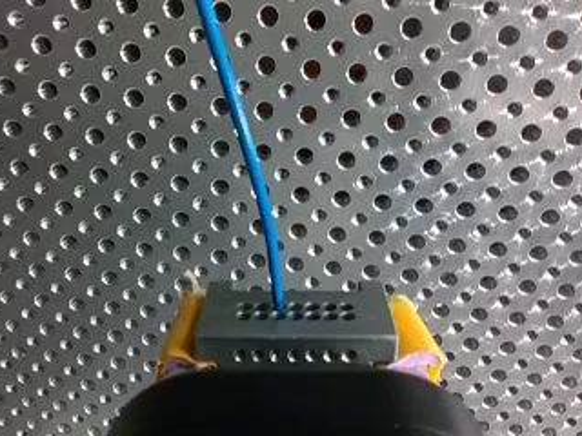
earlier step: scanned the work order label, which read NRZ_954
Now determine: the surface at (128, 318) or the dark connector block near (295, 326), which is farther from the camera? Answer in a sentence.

The surface at (128, 318), it's more distant.

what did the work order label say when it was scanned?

NRZ_954

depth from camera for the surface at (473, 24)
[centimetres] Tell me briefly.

23.1 centimeters from the camera.

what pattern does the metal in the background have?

rows of round holes

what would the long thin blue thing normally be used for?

carrying power or signals

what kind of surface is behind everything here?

it's a shiny silver metal sheet.

